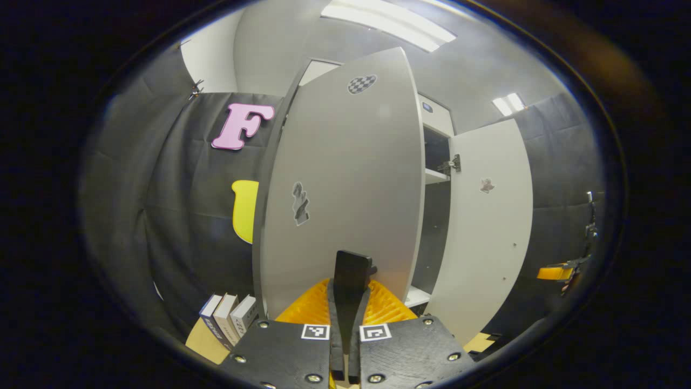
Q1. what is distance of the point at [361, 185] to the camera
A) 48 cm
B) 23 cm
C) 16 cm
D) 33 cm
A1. C

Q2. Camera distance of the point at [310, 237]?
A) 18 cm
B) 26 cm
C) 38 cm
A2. A

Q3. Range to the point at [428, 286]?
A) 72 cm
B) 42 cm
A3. B

